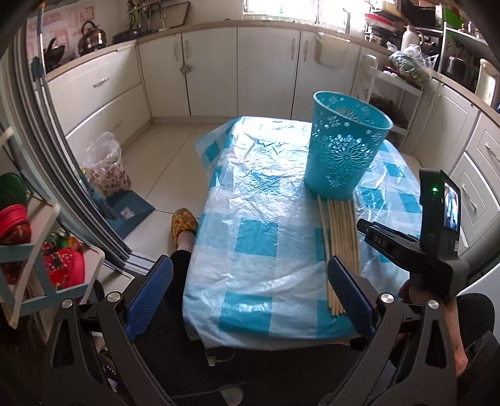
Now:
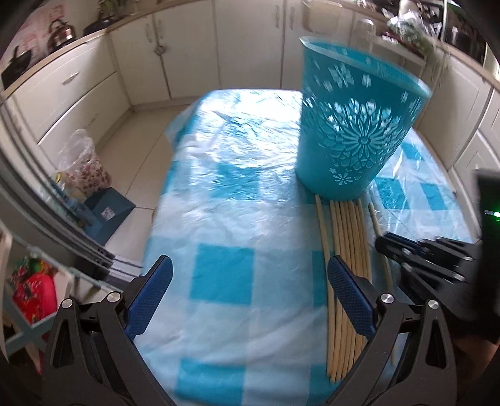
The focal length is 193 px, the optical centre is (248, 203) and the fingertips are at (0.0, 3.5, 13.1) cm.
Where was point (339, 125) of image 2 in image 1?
[332, 148]
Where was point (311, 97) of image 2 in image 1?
[317, 131]
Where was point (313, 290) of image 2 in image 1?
[316, 251]
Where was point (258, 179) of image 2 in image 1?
[279, 183]
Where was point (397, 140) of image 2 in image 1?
[367, 157]
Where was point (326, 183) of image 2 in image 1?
[324, 186]
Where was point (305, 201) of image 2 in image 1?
[310, 198]
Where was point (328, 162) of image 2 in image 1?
[325, 171]
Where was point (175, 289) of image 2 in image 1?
[223, 245]
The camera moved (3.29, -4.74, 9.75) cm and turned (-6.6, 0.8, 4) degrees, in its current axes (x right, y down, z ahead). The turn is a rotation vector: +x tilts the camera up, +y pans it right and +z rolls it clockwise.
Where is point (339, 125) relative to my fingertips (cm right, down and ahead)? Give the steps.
Match in image 1: (332, 148)
Lens distortion: too large to triangulate
Depth by eye ≈ 12.8 cm
Right of the camera ≈ 7.0 cm
Down from the camera ≈ -6.0 cm
Offset = (right, down, depth) − fingertips = (7.0, -6.0, 12.8) − (0.0, 3.5, 13.1) = (7.0, -9.5, -0.3) cm
Would closing now pinch that exact spot? no
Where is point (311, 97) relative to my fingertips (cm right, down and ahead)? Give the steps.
Match in image 1: (317, 131)
Lens distortion: too large to triangulate
Depth by eye ≈ 13.4 cm
Right of the camera ≈ 5.1 cm
Down from the camera ≈ -8.6 cm
Offset = (right, down, depth) − fingertips = (5.1, -8.6, 13.4) − (0.0, 3.5, 13.1) = (5.1, -12.1, 0.3) cm
Would closing now pinch that exact spot? no
